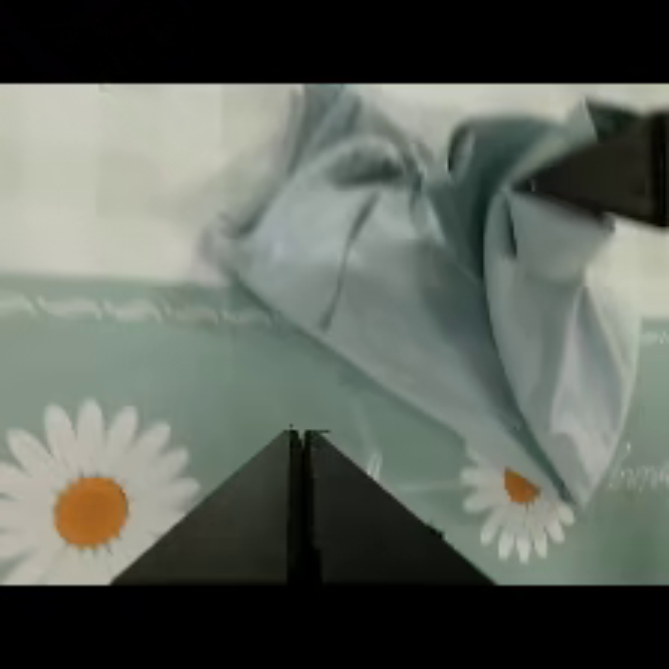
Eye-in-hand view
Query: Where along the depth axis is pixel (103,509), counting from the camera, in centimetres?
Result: 37.7 centimetres.
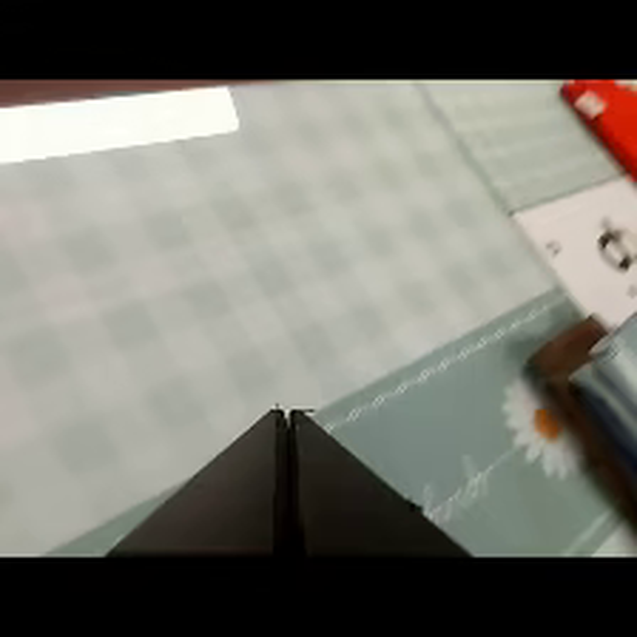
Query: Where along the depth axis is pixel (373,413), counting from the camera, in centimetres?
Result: 63.2 centimetres.
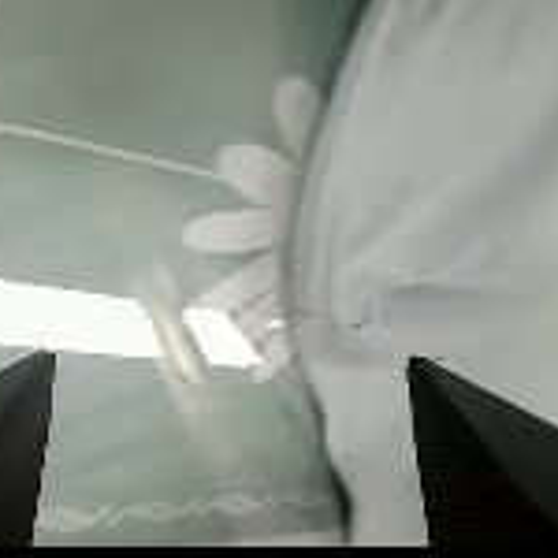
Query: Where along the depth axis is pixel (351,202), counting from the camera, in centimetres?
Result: 26.1 centimetres.
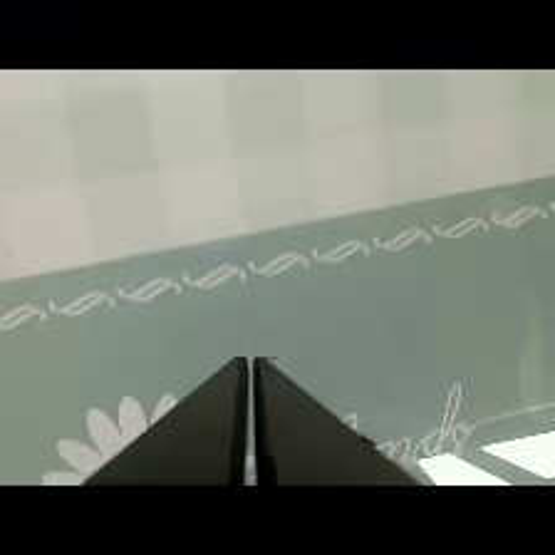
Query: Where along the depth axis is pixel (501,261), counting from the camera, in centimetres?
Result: 34.1 centimetres.
